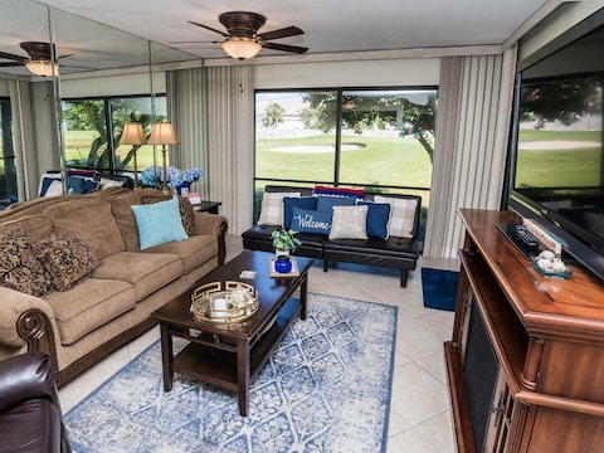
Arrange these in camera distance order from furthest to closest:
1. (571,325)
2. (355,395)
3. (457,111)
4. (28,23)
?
(457,111), (28,23), (355,395), (571,325)

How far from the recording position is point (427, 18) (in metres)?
3.69

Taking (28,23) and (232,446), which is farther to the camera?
(28,23)

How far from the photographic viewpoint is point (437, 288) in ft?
14.2

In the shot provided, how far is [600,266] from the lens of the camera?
1.40 m

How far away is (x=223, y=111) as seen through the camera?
5.92 metres

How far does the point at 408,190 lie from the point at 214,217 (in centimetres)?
269

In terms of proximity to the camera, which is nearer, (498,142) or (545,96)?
(545,96)

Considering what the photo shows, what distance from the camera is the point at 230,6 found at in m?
3.33

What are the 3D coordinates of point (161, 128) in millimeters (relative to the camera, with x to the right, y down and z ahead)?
(-1536, -1064, 4393)

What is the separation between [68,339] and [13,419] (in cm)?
91

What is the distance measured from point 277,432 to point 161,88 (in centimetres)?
446

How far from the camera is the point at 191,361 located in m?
2.51

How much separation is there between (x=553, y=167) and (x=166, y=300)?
2840 millimetres

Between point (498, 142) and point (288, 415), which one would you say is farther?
point (498, 142)

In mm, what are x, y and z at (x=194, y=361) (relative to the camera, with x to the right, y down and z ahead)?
(-672, 841, 2515)

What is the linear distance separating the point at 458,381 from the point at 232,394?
53.9 inches

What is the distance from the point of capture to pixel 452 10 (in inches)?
136

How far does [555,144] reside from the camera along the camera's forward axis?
75.5 inches

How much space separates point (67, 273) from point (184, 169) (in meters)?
3.74

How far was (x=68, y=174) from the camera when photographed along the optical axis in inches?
148

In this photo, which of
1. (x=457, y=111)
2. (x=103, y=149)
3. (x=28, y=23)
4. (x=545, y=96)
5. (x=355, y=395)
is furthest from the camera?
(x=457, y=111)

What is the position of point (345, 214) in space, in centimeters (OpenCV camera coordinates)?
(47, -13, 462)
